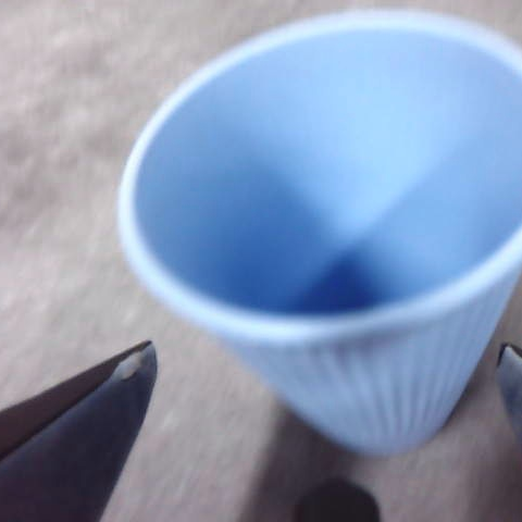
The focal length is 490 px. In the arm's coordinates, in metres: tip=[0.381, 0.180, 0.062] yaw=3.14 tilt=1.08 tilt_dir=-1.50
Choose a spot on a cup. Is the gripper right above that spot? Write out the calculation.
Cup: pixel (340, 196)
Spot straight below the gripper: (346, 421)
Offset right in the picture ≈ 0.007 m
Offset up in the picture ≈ 0.036 m
Picture right, in the arm's axes = (cos(yaw), sin(yaw)) = (cos(3.14), sin(3.14)) = (-1.000, 0.002)
Picture up, in the arm's axes = (-sin(yaw), cos(yaw)) = (-0.002, -1.000)
Move = offset right · picture right + offset up · picture up = 0.007 · (-1.000, 0.002) + 0.036 · (-0.002, -1.000) = (-0.007, -0.036) m
Goal = tip + move = (0.381, 0.180) + (-0.007, -0.036) = (0.374, 0.144) m
Distance to move = √((-0.007)² + (-0.036)²) = 0.037 m
Lined up (within 0.02 m)? 0.037 ≥ 0.02, so no
